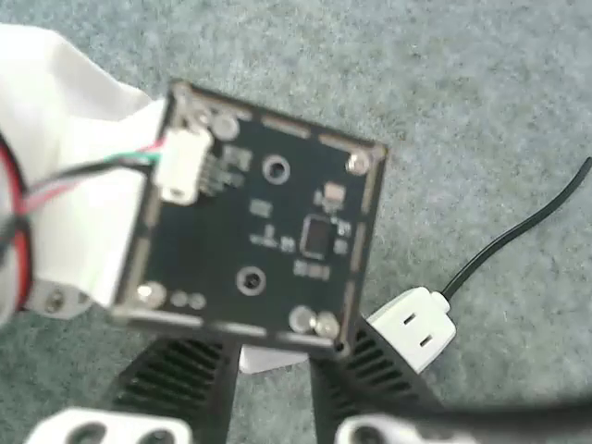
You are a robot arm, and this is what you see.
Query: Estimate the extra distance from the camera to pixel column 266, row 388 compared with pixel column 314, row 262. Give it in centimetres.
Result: 12.2 cm.
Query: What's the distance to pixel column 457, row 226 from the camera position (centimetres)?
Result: 22.8 cm.
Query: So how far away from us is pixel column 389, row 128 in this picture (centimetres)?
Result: 23.8 cm.
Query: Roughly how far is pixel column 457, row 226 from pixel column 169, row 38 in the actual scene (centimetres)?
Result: 19.0 cm.
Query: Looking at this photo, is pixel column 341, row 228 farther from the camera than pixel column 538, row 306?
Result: No.
